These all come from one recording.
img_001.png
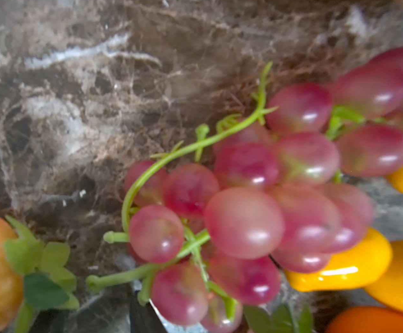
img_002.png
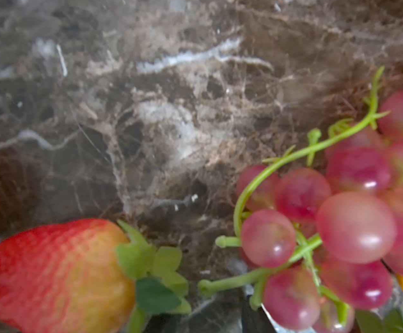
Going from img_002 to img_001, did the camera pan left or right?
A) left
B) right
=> B)
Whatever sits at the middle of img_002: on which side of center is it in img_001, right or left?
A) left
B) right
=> A)
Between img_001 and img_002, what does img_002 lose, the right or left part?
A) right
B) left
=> A)
